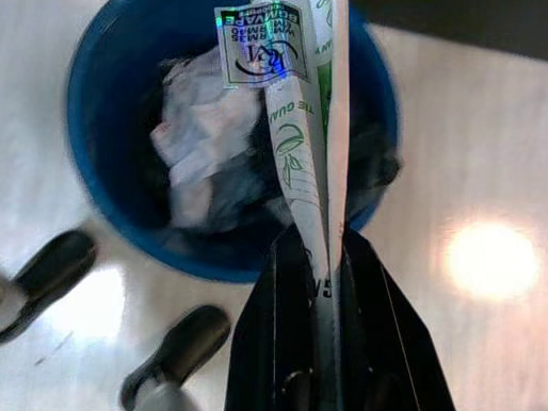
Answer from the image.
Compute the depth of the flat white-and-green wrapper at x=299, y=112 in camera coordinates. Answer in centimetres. Around 10.1 centimetres.
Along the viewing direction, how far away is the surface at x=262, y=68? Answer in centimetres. 11.3 centimetres or so.
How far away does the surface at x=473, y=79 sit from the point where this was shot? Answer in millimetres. That's 691 millimetres.
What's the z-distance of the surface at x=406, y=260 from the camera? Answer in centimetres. 68.2 centimetres from the camera.
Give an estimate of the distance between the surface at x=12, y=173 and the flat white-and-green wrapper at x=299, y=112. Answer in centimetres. Around 62.4 centimetres, point to point.
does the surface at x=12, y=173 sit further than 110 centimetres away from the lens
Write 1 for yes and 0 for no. 0
